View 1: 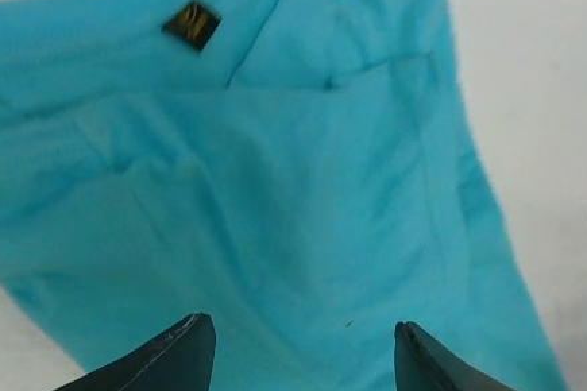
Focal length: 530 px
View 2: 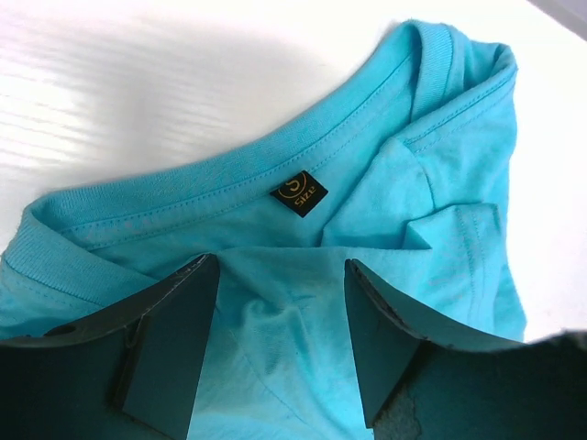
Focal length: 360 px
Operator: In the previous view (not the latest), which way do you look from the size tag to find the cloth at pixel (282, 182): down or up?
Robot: down
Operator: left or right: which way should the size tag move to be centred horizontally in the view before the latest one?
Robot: right
